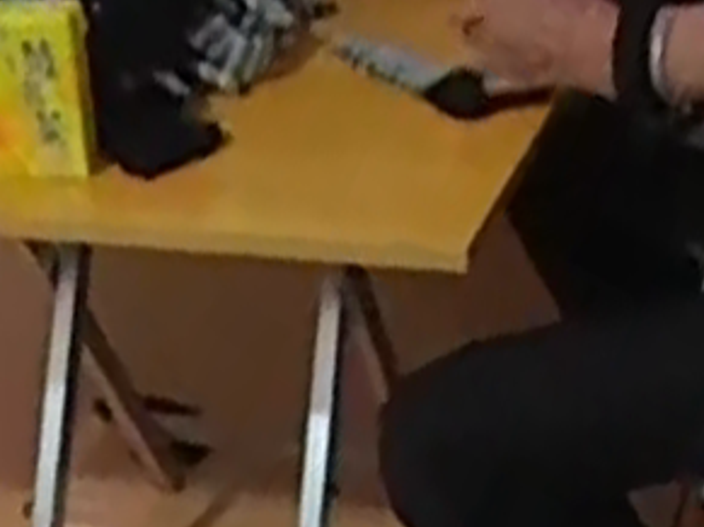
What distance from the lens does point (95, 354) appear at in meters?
1.52

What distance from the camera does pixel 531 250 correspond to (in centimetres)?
135.6

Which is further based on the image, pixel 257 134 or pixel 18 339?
pixel 18 339

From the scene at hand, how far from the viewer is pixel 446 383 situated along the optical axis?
3.002 feet

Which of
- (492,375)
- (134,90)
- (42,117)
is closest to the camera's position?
(492,375)

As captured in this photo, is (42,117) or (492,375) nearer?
(492,375)

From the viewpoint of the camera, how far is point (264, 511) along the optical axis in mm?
1590

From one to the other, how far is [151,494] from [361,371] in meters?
0.38

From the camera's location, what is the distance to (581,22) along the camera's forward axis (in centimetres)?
106.3

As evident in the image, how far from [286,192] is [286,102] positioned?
9.5 centimetres

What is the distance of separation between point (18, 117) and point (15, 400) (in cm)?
50.2

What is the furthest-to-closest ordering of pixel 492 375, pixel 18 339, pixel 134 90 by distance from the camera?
pixel 18 339
pixel 134 90
pixel 492 375

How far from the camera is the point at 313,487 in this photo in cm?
131.9

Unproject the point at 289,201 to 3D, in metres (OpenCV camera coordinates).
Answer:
(-0.047, -0.046, 1.320)

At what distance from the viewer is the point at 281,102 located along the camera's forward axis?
123.5 cm

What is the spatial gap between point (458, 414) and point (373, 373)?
0.39m

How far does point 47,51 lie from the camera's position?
1042 mm

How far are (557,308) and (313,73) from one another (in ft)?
1.09

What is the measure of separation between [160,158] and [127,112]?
2.91 inches

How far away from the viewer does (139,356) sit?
1730mm

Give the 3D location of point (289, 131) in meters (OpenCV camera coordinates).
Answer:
(-0.044, -0.092, 1.247)

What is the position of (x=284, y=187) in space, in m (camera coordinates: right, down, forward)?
(-0.049, -0.056, 1.302)
